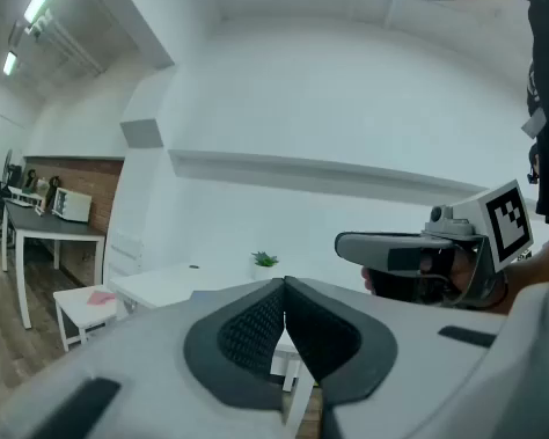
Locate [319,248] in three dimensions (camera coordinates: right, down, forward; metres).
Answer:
(0.265, 0.177, 1.039)

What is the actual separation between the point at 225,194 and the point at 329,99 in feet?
3.033

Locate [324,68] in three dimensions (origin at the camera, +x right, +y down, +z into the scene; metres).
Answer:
(0.363, -1.051, 0.931)

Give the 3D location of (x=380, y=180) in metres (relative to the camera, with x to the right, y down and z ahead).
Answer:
(0.689, -0.238, 1.011)

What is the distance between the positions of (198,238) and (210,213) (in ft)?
0.599

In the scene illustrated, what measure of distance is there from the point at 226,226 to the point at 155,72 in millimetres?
1328

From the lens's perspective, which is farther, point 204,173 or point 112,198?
point 112,198

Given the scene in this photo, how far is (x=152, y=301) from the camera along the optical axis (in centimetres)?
51.9

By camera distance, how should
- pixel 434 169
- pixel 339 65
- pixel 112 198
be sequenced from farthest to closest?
pixel 112 198 > pixel 339 65 > pixel 434 169

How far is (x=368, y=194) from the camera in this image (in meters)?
1.018

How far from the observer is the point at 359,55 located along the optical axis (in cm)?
90.7

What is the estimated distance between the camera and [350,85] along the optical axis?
902mm

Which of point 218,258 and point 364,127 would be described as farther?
point 218,258

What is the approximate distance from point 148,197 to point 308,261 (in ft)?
3.563

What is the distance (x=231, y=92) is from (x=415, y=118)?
1.283 metres

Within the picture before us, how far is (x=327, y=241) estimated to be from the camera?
1.036 metres

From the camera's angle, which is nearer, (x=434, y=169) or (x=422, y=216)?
(x=434, y=169)

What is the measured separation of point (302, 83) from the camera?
37.11 inches

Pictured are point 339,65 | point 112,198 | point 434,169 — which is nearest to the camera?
point 434,169

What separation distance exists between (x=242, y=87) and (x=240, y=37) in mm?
701

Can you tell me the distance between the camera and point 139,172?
1018 millimetres

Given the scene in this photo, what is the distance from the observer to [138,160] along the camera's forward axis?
1.028 meters

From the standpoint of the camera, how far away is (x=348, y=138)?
2.915 ft
